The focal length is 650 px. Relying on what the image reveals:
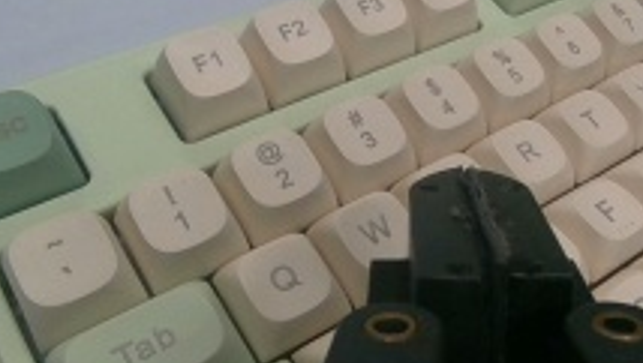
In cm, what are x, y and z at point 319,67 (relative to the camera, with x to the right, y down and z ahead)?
(0.0, -2.3, 13.6)

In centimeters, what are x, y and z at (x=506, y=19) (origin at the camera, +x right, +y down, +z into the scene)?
(4.6, -4.0, 15.8)

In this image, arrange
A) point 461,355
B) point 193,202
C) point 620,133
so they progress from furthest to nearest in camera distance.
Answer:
point 620,133, point 193,202, point 461,355

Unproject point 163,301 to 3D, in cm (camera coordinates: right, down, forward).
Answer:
(-2.4, 1.9, 10.5)

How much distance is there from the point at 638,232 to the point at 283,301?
2.72 inches

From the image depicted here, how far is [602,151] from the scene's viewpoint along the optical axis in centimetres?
13.2

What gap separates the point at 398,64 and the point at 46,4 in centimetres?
10.9

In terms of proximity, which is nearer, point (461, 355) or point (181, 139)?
point (461, 355)

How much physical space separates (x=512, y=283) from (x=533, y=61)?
0.080m

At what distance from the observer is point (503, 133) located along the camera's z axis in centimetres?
13.1

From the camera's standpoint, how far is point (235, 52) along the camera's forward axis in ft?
0.431

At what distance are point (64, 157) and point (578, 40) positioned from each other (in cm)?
11.0

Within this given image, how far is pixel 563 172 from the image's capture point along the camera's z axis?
0.420ft

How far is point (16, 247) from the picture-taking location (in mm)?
106

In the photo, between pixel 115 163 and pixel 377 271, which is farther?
pixel 115 163

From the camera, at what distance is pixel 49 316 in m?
0.103

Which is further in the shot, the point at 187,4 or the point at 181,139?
the point at 187,4

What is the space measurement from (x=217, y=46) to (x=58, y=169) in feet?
0.122

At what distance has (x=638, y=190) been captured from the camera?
127mm

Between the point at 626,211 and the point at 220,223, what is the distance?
0.077 m

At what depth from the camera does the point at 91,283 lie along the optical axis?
104 millimetres

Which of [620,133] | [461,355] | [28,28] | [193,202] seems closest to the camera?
[461,355]

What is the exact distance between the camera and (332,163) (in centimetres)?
12.3
